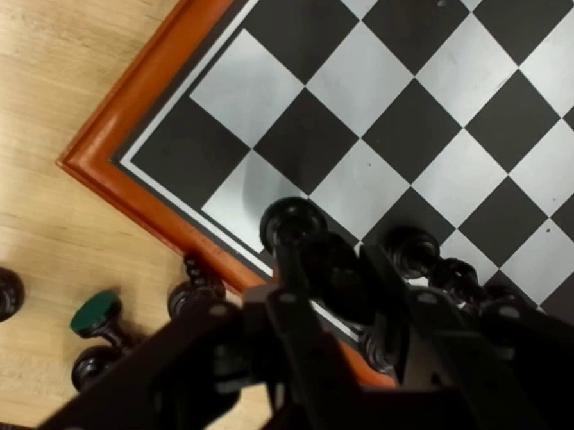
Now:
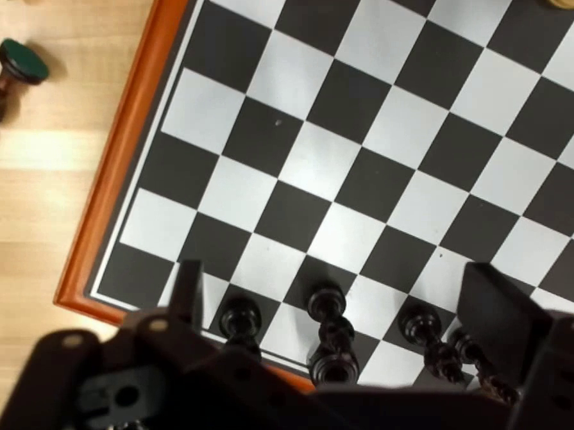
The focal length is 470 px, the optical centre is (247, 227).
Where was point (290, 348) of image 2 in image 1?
hidden
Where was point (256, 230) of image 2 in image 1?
[365, 136]
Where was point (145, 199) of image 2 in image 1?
[244, 48]
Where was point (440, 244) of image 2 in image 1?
[552, 216]
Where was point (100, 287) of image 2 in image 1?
[137, 154]
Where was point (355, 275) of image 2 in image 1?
[453, 229]
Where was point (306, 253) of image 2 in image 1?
[411, 185]
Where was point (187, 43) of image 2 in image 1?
out of view
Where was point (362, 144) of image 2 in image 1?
[519, 65]
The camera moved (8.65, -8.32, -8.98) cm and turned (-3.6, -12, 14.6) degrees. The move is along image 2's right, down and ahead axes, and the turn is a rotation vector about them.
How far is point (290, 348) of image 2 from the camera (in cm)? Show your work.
Match in image 1: hidden, so can't triangulate
Estimated depth ≈ 34.1 cm
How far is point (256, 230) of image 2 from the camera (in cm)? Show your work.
Match in image 1: (365, 136)
Lens distortion: small
Without the rotation = (365, 136) rotated by (3.6, 12, -14.6) degrees = (445, 54)
Parallax in x = 445 - 256 = 189 px
Pixels from centre = 445 - 247 = 198 px
Depth = (focal length × move right - pixels from centre × move ahead) / parallax = (470 × 8.65 - 198 × (-8.98)) / 189 = (4065.5 - (-1778.04)) / 189 = 5843.54 / 189 = 30.9 cm
